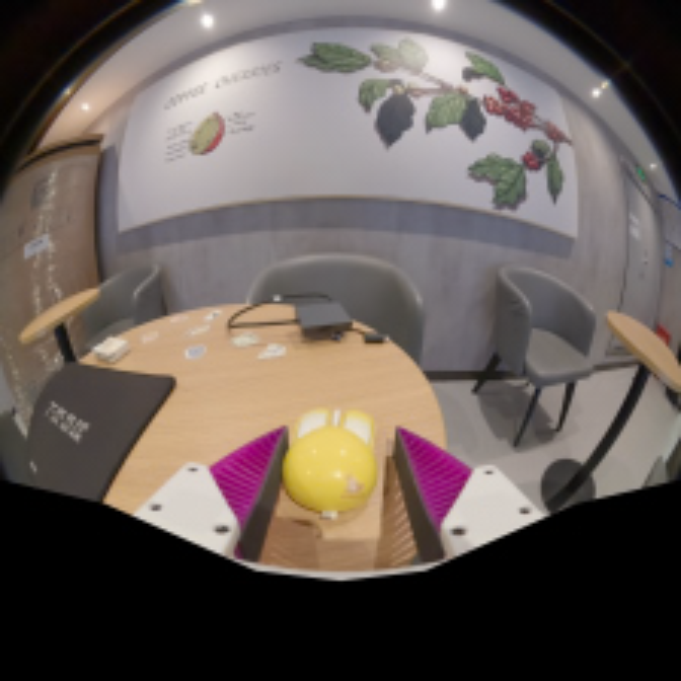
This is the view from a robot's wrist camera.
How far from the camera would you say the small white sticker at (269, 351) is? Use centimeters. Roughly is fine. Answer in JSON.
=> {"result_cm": 34}
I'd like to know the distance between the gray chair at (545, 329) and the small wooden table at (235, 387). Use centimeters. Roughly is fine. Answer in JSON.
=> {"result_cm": 166}
